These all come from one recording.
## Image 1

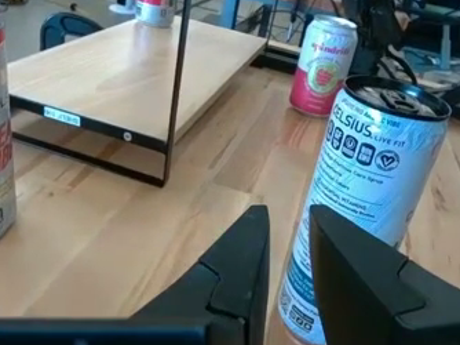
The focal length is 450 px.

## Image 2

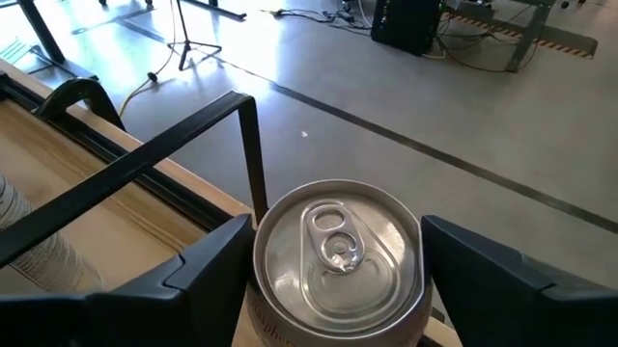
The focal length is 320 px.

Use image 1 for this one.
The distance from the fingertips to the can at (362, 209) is 12 centimeters.
